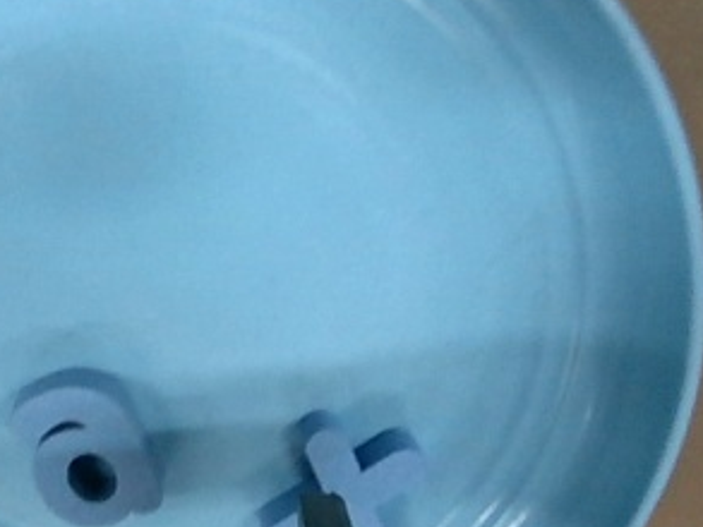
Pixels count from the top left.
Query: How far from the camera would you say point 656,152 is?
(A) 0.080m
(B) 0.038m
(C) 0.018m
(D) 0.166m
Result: D
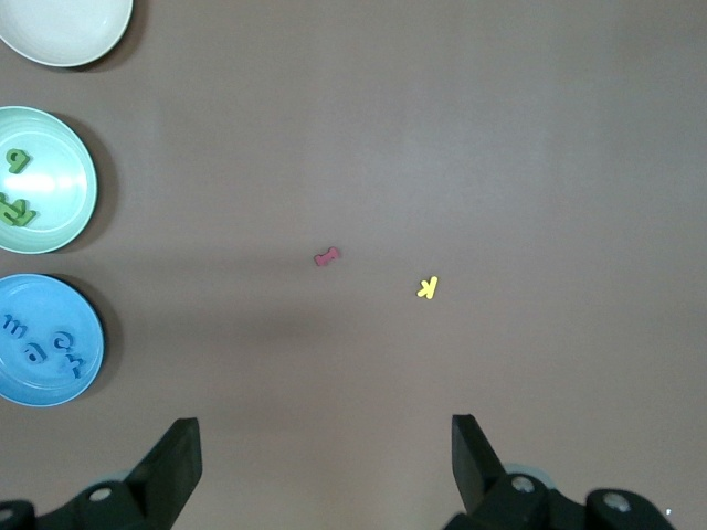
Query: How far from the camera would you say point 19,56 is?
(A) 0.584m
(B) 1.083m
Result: A
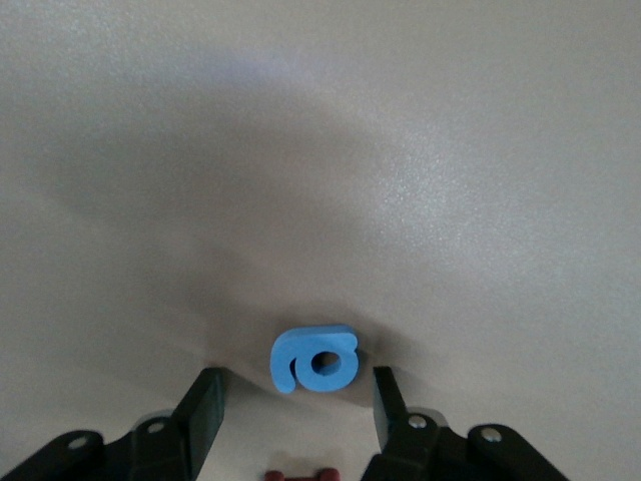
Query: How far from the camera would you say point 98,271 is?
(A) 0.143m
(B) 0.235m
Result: A
